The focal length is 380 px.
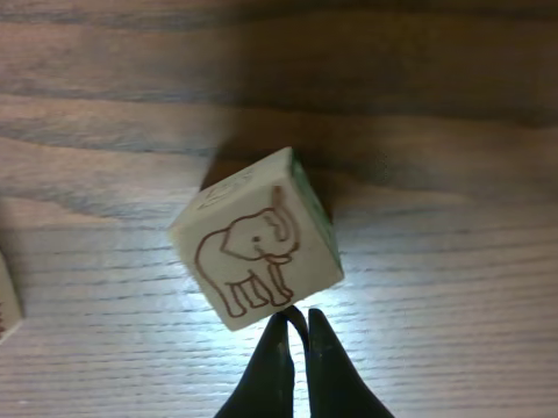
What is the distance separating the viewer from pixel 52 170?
10.9cm

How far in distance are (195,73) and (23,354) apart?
0.113 metres

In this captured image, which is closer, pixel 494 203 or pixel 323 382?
pixel 323 382

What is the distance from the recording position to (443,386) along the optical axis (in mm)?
126

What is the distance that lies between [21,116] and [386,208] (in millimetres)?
105

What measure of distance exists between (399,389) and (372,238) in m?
0.057

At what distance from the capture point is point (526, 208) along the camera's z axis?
0.105m

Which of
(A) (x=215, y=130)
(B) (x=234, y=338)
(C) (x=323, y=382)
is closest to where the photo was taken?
(C) (x=323, y=382)

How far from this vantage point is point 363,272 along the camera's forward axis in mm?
114

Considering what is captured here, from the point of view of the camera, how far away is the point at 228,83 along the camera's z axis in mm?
99

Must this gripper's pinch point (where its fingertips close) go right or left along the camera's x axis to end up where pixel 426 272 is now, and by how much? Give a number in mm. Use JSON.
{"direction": "right", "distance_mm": 42}

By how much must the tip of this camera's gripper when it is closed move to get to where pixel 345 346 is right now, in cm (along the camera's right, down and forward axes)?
(2.0, 1.1, 2.8)

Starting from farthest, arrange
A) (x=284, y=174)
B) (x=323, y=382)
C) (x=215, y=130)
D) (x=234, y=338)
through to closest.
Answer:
1. (x=234, y=338)
2. (x=215, y=130)
3. (x=284, y=174)
4. (x=323, y=382)

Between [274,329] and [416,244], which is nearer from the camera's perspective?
[274,329]

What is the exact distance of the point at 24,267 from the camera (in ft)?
0.395

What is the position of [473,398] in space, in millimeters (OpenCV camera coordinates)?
(67, 65, 127)

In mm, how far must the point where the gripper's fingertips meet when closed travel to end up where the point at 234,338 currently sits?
35

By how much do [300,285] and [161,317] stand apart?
5.9 centimetres

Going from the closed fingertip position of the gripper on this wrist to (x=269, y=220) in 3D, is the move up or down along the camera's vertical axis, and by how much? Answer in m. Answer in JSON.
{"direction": "up", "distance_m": 0.032}

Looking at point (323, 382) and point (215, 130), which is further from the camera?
point (215, 130)

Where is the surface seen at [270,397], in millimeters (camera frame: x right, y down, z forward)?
(-1, 30, 59)

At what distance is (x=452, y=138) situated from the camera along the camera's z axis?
0.100m

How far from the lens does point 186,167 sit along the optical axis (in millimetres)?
107

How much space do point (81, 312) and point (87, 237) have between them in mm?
28

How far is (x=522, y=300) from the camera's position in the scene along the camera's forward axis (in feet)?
0.375

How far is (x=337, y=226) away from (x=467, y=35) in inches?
2.36

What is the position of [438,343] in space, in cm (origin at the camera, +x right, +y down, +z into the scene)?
(5.2, 4.4, 12.1)
